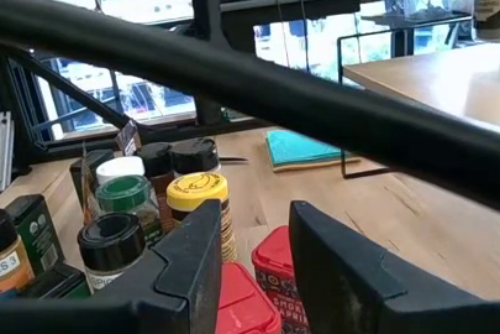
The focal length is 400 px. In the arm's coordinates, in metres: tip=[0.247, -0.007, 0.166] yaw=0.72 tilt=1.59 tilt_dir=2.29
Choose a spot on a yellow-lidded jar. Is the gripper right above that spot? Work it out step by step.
Yellow-lidded jar: pixel (200, 187)
Where the gripper would land: below the image
Offset right in the image ≈ -0.035 m
Offset up in the image ≈ 0.184 m
Image right, in the arm's axes = (cos(yaw), sin(yaw)) = (cos(0.72), sin(0.72)) = (0.752, 0.659)
Image up, in the arm's axes = (-sin(yaw), cos(yaw)) = (-0.659, 0.752)
Move = offset right · image right + offset up · image up = -0.035 · (0.752, 0.659) + 0.184 · (-0.659, 0.752) = (-0.148, 0.115) m
New position = tip + move = (0.247, -0.007) + (-0.148, 0.115) = (0.099, 0.108) m
Distance to move = √((-0.148)² + 0.115²) = 0.187 m
Lined up (within 0.02 m)? 0.187 ≥ 0.02, so no
